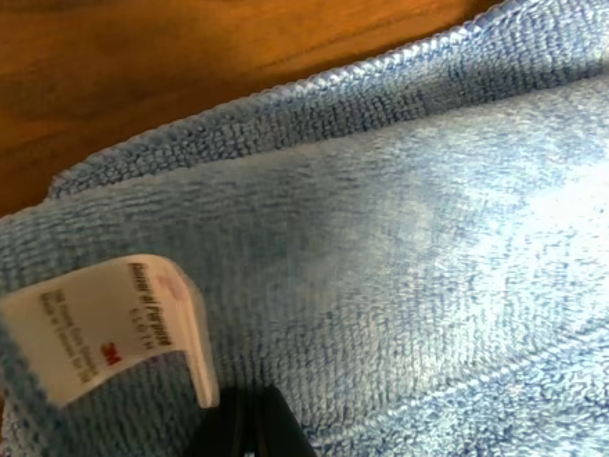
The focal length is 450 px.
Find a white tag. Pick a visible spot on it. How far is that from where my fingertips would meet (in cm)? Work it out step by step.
Where the fingertips would meet: at (241, 409), depth ≈ 9.5 cm
White tag: at (114, 313), depth ≈ 8.1 cm
Ahead = object depth - fingertip depth = 8.1 - 9.5 = -1.4 cm
Right of the fingertips ≈ -2.3 cm
Down from the fingertips ≈ -2.2 cm
Total distance = sqrt(ahead^2 + right^2 + down^2) = sqrt((-1.4)^2 + (-2.3)^2 + (-2.2)^2) = 3.5 cm
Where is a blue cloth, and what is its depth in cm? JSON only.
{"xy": [422, 233], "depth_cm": 9.3}
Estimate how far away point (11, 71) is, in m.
0.087
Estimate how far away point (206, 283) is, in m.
0.084
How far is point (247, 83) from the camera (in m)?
0.097
